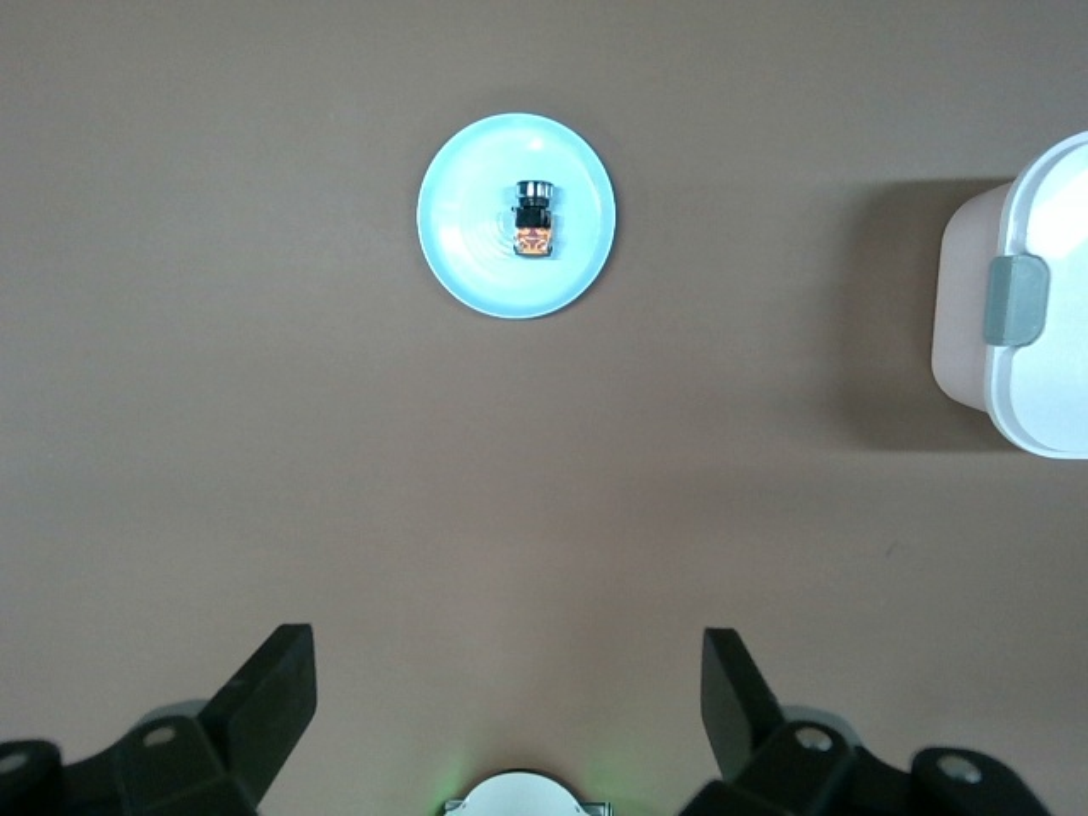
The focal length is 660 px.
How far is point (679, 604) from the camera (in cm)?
68.7
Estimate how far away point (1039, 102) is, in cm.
59.1
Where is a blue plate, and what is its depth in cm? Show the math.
Pixel: (470, 182)
Edges: (515, 114), (515, 317)
Size in the image = 317 - 114 = 203 px
True size: about 18.4 cm
Distance from the camera = focal length * true size / size in the image = 660 * 18.4 / 203 = 59.8 cm
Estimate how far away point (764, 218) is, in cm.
61.9
